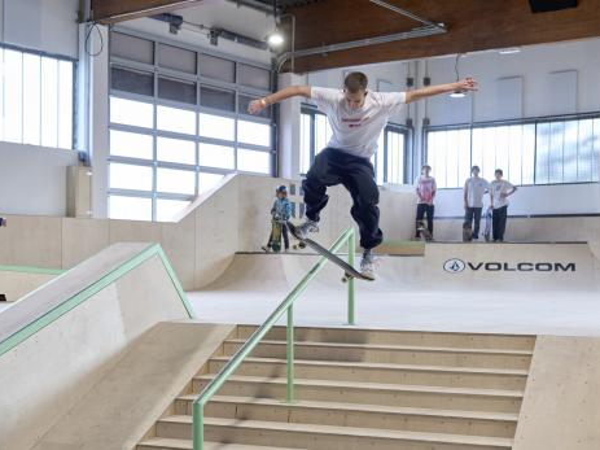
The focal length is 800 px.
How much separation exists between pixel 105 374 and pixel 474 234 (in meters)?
14.4

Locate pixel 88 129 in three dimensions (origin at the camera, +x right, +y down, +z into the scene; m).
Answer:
(-4.23, -1.92, 15.86)

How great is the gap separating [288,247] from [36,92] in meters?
6.31

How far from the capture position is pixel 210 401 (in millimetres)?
6326

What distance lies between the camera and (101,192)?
1594 centimetres

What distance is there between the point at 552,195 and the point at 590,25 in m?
8.32

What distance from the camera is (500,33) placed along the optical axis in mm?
14675

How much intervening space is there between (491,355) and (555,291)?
8.62 m

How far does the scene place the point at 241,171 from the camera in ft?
63.8

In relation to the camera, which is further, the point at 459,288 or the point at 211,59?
the point at 211,59

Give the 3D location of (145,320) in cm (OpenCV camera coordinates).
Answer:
(-144, 90, 741)

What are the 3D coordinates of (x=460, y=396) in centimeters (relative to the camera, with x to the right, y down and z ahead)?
(118, 125, 589)

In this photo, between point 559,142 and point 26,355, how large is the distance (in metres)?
18.4

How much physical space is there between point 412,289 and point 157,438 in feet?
31.8

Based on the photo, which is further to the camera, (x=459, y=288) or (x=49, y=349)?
(x=459, y=288)

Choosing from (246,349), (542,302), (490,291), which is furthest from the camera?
(490,291)

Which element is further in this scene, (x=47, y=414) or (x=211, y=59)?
(x=211, y=59)

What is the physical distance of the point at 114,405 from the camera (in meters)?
6.24

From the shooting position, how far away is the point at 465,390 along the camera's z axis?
5.99 meters

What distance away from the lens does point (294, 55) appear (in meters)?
18.6

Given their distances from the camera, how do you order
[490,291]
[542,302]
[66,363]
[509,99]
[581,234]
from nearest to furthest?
[66,363]
[542,302]
[490,291]
[581,234]
[509,99]

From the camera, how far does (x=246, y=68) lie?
19.8 m

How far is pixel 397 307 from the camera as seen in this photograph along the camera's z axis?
9.96m
